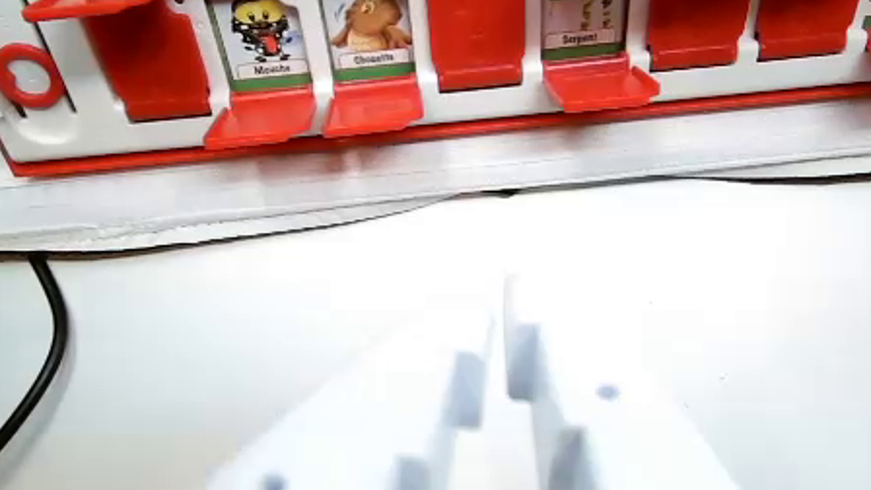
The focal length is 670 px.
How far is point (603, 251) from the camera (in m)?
0.225
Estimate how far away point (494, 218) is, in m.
0.229
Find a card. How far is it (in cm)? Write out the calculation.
Location: (366, 14)
Endpoints: (327, 34), (408, 24)
Span in pixels = sqrt((408 - 327)**2 + (34 - 24)**2) = 82 px
Real span ~ 2.4 cm
Depth = focal length * real span / span in pixels = 670 * 2.4 / 82 = 19.6 cm
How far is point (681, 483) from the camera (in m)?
0.062
